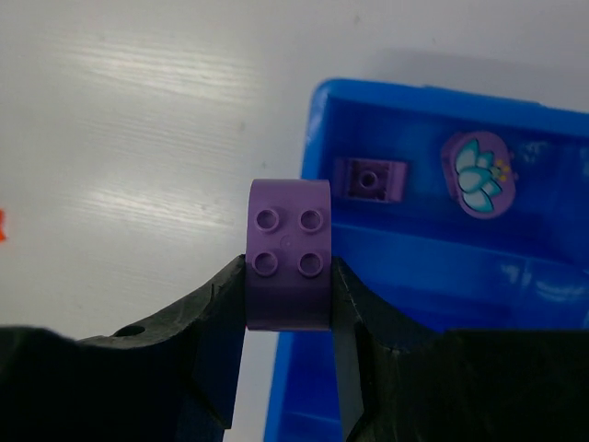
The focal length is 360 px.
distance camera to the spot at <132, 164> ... 0.32m
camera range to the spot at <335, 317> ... 0.12m
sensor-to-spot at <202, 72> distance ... 0.29m
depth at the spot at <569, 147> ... 0.26m
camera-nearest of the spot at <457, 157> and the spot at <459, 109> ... the spot at <459, 109>
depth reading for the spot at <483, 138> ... 0.24m
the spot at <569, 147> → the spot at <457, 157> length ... 0.09m
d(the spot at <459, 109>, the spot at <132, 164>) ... 0.26m
